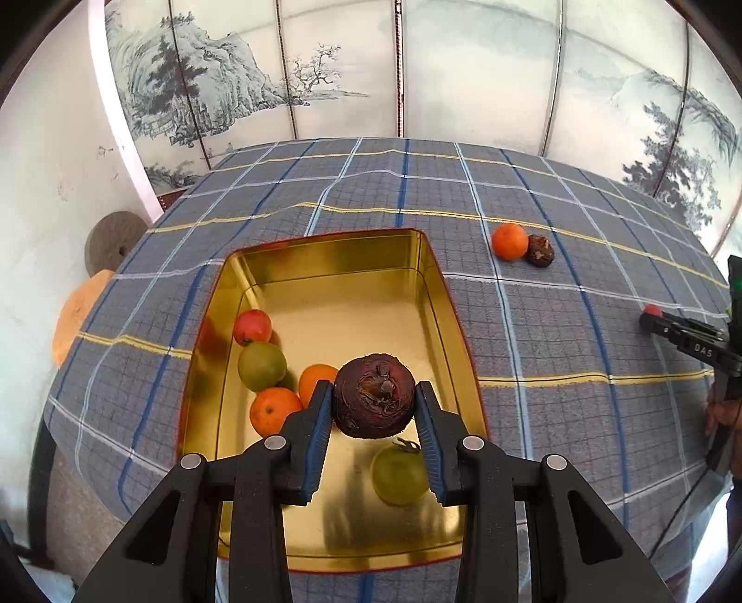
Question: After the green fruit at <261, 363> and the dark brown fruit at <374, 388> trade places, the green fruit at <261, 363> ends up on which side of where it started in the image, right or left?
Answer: Right

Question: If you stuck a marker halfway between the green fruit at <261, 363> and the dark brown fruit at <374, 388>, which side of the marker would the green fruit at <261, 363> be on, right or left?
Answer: Left

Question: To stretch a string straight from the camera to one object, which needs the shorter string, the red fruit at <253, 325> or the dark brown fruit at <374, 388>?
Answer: The dark brown fruit

